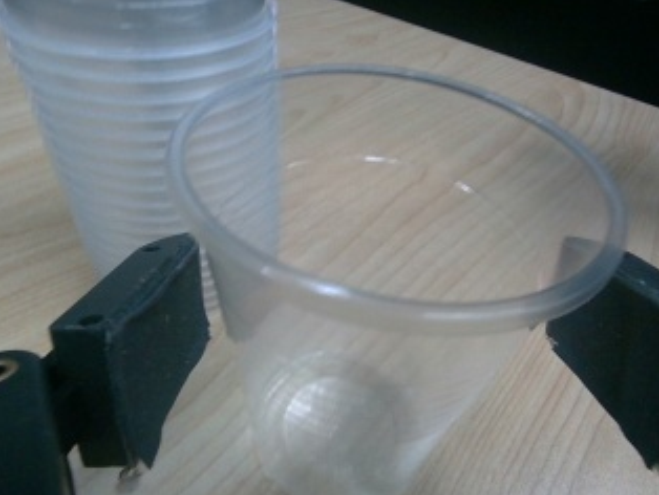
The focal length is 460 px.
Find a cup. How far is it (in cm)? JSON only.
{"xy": [464, 158], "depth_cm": 10.9}
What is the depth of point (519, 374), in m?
0.155
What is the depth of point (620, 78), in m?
0.969
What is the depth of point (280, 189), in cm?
12.0
